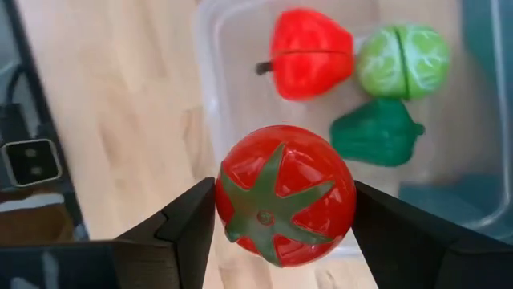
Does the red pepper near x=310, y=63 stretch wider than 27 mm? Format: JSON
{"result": true}
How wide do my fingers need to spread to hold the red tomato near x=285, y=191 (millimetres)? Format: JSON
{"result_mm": 49}
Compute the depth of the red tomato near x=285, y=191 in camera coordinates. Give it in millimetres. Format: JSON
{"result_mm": 83}
